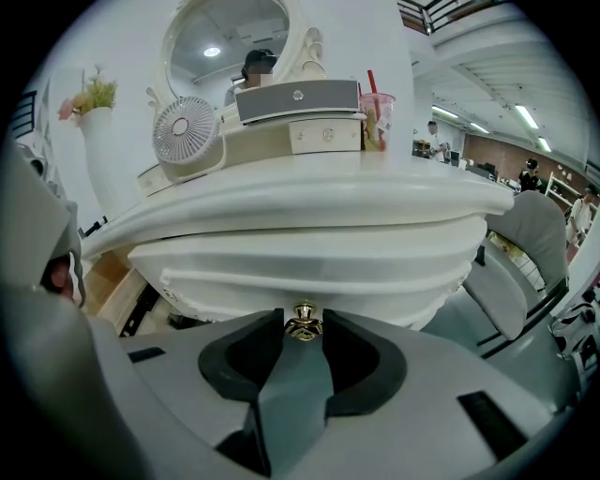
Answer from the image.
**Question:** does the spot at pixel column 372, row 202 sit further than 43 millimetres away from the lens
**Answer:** Yes.

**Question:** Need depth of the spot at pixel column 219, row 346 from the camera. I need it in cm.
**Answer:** 5.1 centimetres or so.

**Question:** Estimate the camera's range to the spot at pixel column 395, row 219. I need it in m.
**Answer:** Depth: 0.089 metres.

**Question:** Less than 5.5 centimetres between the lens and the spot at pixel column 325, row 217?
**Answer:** No.

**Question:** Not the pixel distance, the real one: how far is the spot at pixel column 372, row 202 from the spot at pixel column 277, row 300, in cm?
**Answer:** About 9.8 centimetres.

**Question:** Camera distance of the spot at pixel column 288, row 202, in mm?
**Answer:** Its depth is about 75 millimetres.

